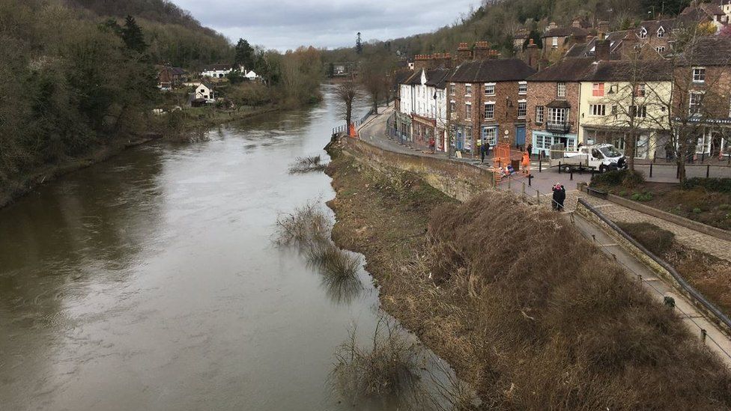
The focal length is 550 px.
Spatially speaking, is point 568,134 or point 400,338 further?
point 568,134

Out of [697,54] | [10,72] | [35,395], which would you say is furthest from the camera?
[10,72]

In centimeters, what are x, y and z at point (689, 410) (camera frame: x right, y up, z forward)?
(531, -337, 909)

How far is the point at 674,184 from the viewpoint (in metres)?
19.5

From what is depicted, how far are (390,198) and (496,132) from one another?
10.5 meters

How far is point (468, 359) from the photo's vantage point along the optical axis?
11.6 meters

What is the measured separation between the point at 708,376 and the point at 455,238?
32.1 ft

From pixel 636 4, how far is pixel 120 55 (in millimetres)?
61252

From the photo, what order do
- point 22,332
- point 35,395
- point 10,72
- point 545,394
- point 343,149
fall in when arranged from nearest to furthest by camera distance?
point 545,394, point 35,395, point 22,332, point 10,72, point 343,149

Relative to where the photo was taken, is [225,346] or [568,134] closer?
[225,346]

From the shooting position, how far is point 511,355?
37.0 ft

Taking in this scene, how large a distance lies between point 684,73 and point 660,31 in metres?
26.6

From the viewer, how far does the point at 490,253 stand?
16.1 meters

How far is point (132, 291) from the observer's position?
62.8ft

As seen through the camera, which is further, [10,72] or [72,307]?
[10,72]

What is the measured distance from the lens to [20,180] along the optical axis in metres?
33.0

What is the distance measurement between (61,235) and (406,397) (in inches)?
772

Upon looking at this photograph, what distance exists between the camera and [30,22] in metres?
46.2

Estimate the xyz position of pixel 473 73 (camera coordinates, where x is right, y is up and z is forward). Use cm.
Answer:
(676, 823, 3459)

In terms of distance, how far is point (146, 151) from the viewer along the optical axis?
4919 cm

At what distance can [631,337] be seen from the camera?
11.0 m

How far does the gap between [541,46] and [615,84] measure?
45894 millimetres

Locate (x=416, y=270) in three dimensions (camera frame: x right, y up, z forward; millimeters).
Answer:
(1705, -2165, 18406)
